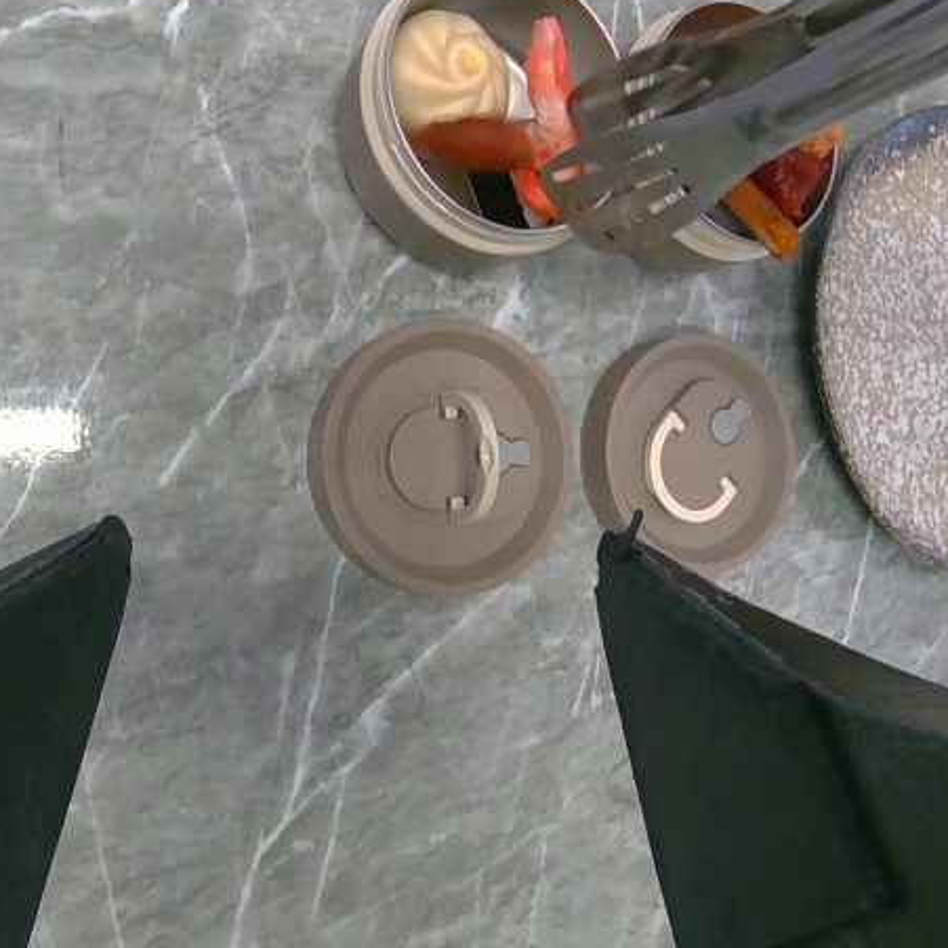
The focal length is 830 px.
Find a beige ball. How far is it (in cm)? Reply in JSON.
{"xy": [448, 62], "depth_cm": 31.9}
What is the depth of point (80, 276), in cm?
30.7
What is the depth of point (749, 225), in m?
0.348
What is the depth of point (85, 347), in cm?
30.6
